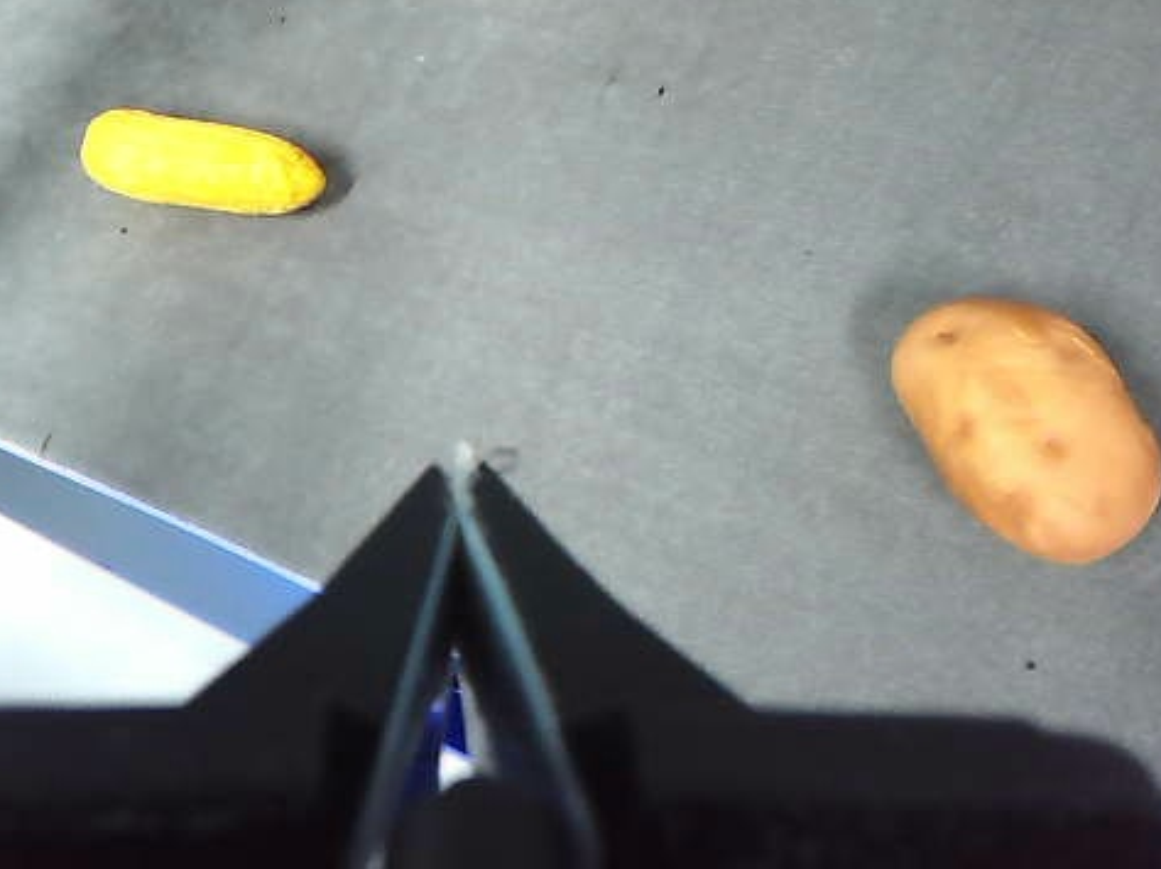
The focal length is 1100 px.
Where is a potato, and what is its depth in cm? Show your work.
Pixel: (1029, 432)
Endpoints: (956, 299), (1106, 554)
Span in the image = √((1106 − 956)² + (554 − 299)²) = 296 px
True span ≈ 9.0 cm
Distance = focal length × true span / span in the image = 1100 × 9.0 / 296 = 33.4 cm
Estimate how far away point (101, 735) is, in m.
0.056
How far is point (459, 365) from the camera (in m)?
0.472
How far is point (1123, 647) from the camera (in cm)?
35.4
